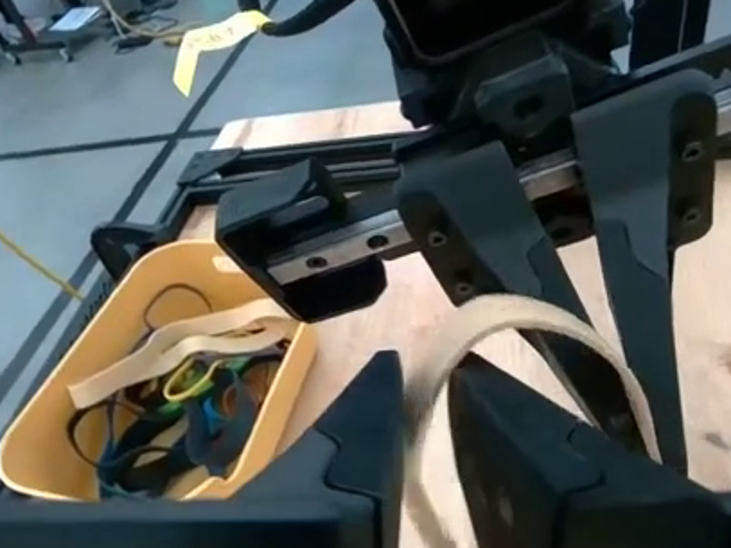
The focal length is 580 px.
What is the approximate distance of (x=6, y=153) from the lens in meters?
2.945

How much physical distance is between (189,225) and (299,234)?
1.456 feet

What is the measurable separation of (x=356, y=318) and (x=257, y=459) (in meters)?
0.143

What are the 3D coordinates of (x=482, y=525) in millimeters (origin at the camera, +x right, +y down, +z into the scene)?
(17, 37, 86)

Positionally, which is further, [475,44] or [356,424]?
[475,44]

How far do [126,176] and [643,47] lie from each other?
7.144 ft

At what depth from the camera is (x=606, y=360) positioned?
0.373 ft

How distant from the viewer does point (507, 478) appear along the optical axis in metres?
0.074

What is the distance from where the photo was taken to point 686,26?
85.0 cm

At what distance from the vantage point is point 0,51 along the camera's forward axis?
413.3cm

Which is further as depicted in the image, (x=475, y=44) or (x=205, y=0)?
(x=205, y=0)

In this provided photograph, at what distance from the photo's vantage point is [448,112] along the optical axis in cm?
15.0

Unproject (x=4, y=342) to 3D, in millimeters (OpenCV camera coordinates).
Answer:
(-1155, 218, 1852)

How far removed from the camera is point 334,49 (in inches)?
120.81

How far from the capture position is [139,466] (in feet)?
1.200

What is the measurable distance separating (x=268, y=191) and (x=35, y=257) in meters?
2.348

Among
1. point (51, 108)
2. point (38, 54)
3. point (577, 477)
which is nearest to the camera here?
point (577, 477)

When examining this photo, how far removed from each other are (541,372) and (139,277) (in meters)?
0.293

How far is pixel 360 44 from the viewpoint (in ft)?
9.971

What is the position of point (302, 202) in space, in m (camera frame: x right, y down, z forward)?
(-0.018, -0.021, 0.171)

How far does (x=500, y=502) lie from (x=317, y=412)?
0.331m

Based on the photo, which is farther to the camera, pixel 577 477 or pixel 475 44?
pixel 475 44

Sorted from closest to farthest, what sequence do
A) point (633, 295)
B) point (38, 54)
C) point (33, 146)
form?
point (633, 295)
point (33, 146)
point (38, 54)
